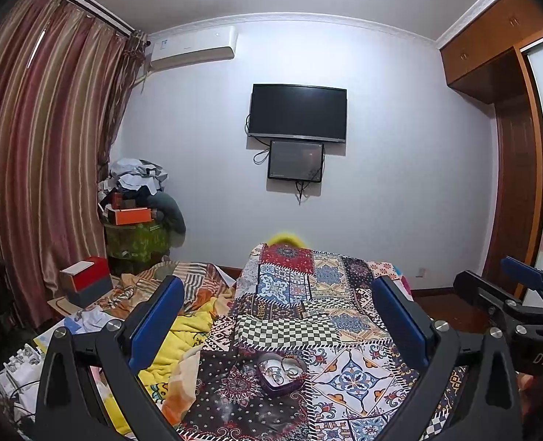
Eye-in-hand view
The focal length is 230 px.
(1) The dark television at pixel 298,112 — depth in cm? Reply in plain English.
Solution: The distance from the camera to the dark television at pixel 298,112 is 154 cm.
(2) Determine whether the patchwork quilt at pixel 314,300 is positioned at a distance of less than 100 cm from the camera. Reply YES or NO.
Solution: YES.
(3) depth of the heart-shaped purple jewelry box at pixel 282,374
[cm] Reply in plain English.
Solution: Measured from the camera, the heart-shaped purple jewelry box at pixel 282,374 is 37 cm away.
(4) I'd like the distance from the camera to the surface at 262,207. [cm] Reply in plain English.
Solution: In this image, the depth of the surface at 262,207 is roughly 176 cm.
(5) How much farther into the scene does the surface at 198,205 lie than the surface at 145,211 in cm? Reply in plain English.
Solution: The depth of the surface at 198,205 exceeds that of the surface at 145,211 by 37 cm.
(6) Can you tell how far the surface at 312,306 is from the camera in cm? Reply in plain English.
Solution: The range from the camera to the surface at 312,306 is 74 cm.
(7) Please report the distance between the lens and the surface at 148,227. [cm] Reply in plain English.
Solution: The surface at 148,227 sits 151 cm from the camera.
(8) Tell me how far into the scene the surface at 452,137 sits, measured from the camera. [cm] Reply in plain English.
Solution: As far as I can tell, the surface at 452,137 is 145 cm from the camera.
